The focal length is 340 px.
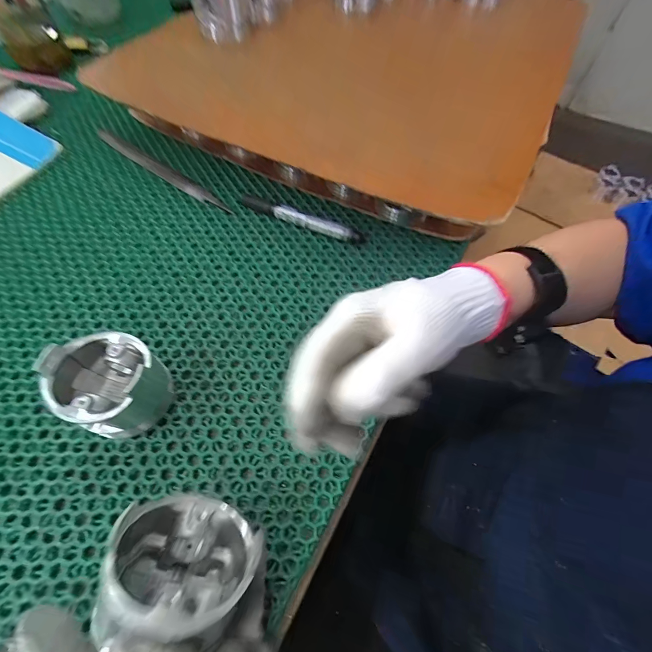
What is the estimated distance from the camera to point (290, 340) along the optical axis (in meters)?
0.324

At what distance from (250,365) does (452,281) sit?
18.8cm

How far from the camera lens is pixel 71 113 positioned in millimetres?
494

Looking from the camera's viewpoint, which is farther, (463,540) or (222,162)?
(222,162)

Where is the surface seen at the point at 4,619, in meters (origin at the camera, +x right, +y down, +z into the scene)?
(-0.203, 0.186, 0.211)

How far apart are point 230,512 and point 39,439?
7.27 inches

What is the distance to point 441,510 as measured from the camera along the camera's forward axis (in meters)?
0.331

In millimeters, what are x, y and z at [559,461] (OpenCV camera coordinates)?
(151, 88, 209)

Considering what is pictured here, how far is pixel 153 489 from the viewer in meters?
0.253

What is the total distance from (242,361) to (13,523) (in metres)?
0.194

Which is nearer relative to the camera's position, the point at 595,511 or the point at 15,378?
the point at 595,511

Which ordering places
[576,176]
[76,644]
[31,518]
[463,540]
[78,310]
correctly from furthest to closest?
[576,176] > [78,310] > [463,540] > [31,518] > [76,644]

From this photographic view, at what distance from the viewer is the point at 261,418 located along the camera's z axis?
0.284 metres

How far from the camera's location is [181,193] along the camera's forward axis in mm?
424

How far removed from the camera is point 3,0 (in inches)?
20.43

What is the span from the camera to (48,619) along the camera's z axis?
0.527 ft

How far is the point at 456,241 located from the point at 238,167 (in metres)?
0.284

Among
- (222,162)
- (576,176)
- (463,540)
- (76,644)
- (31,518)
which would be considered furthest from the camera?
(576,176)

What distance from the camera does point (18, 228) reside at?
0.387 metres

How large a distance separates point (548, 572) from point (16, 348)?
0.438m

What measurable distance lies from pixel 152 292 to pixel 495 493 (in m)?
0.371

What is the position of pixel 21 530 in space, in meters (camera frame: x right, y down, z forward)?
(-0.213, 0.144, 0.238)

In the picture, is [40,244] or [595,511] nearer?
[595,511]
